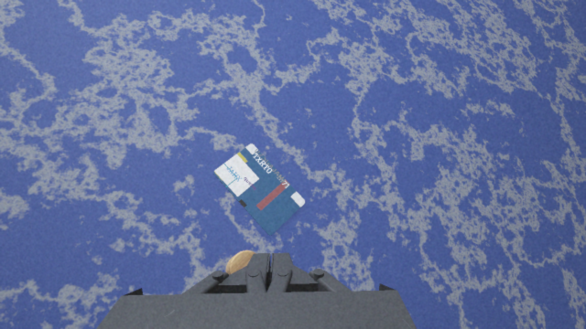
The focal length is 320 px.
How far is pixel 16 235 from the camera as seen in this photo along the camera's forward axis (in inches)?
9.98

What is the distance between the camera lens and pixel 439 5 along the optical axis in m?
0.55

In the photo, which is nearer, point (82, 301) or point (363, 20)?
point (82, 301)

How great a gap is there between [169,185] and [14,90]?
163 millimetres

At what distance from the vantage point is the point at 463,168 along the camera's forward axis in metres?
0.43

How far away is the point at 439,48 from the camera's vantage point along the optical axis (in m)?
0.50

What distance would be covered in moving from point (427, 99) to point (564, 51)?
0.40m

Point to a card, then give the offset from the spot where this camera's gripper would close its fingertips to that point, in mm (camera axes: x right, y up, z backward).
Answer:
[259,188], offset (-24, 27, -171)

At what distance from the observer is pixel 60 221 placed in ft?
0.87

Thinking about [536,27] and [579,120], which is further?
[536,27]

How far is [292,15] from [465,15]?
0.33 m

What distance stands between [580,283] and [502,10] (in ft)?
1.59

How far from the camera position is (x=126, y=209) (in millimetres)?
284

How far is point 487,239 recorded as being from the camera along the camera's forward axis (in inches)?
15.57

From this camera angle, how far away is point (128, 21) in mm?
353

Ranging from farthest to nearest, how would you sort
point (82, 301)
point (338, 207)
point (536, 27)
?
point (536, 27), point (338, 207), point (82, 301)

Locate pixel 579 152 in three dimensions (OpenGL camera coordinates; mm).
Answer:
(463, 20, -517)

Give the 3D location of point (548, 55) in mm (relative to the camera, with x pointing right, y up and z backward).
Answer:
(477, 204, -596)
